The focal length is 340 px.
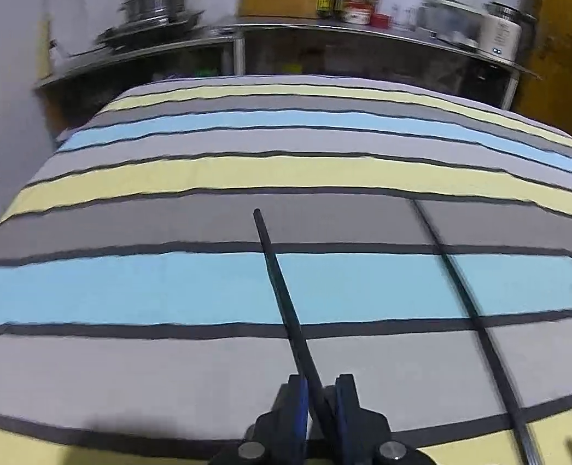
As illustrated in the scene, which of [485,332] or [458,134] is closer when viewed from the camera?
[485,332]

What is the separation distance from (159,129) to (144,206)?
0.426 ft

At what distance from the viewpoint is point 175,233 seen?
0.618ft

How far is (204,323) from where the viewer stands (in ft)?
0.470

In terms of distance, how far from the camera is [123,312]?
14.7 cm

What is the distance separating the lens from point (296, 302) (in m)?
0.152

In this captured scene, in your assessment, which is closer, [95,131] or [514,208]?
[514,208]

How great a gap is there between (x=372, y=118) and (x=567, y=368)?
0.284 meters

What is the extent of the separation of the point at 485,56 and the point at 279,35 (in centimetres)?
78.5

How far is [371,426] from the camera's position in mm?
80

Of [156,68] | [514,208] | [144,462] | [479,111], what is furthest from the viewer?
[156,68]

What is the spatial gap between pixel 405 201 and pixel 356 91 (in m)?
0.252

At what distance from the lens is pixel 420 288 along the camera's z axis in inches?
6.23

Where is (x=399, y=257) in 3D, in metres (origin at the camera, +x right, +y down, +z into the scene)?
(0.061, 0.013, 0.174)

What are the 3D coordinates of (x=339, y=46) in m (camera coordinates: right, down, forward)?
(0.200, -0.810, 1.276)

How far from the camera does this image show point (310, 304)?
0.151 m

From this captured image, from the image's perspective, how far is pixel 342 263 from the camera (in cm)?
17.1

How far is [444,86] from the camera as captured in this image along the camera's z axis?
1.341 m

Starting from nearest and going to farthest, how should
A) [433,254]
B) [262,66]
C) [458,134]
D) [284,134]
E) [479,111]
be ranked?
1. [433,254]
2. [284,134]
3. [458,134]
4. [479,111]
5. [262,66]

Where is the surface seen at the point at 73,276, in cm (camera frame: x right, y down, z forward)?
(-12.3, 1.9, 16.4)

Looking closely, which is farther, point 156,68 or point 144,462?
point 156,68

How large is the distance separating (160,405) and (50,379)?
6.2 centimetres

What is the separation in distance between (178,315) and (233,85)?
35.4 centimetres
